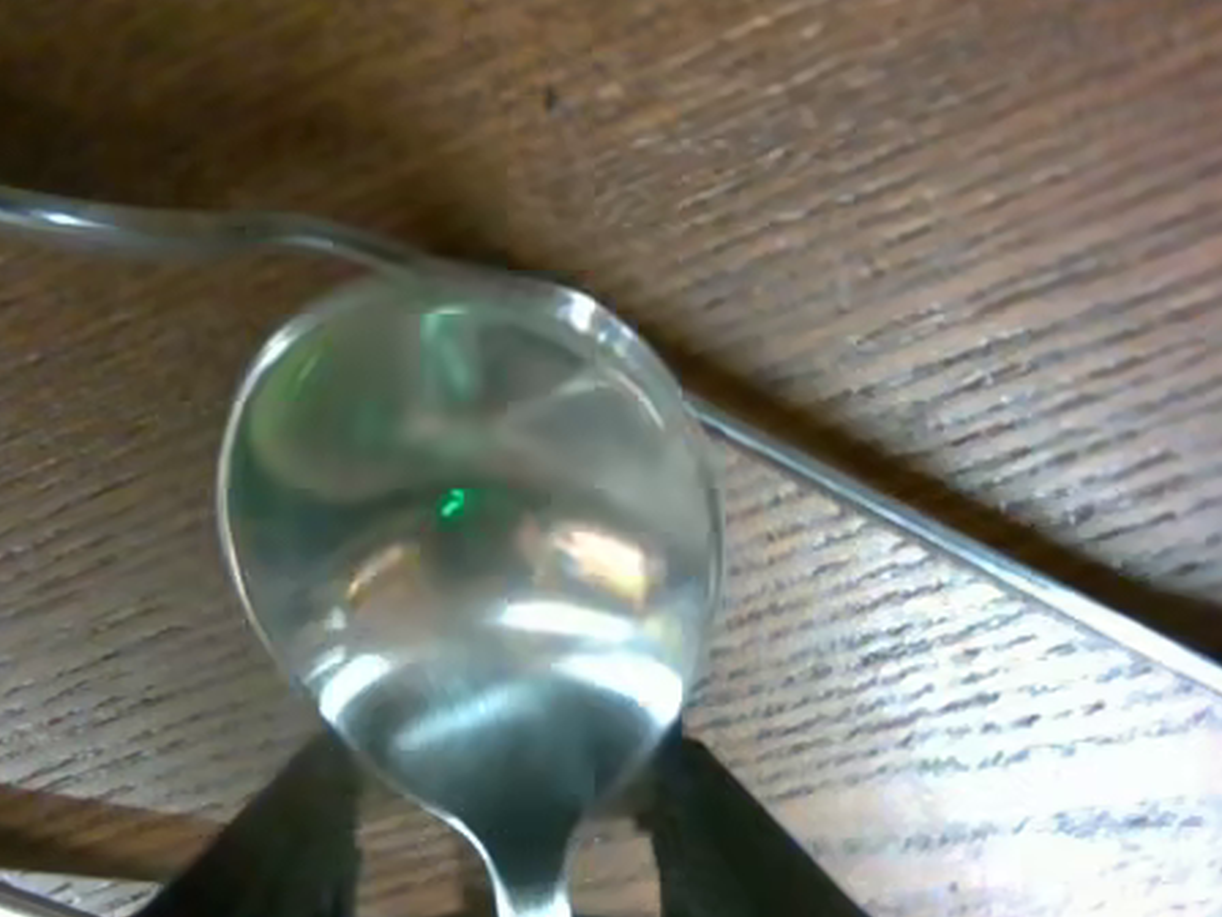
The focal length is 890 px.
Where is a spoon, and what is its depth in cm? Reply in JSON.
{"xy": [465, 555], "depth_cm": 8.3}
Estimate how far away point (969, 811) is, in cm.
9.9
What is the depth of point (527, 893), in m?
0.090
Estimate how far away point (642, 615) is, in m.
0.085
